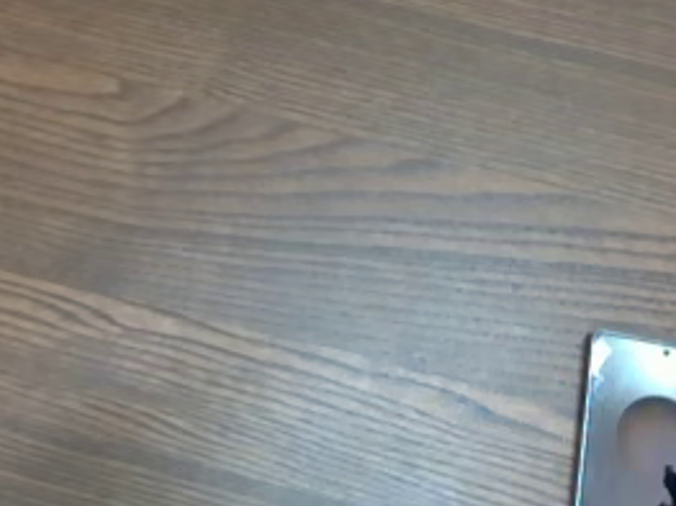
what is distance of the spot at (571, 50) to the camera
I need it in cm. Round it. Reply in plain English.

It's about 51 centimetres away.

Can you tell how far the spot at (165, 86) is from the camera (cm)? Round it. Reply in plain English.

Around 47 centimetres.

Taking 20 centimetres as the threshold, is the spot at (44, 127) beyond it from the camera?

Yep.

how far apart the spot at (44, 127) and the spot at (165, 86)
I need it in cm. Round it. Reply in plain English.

Roughly 7 centimetres.

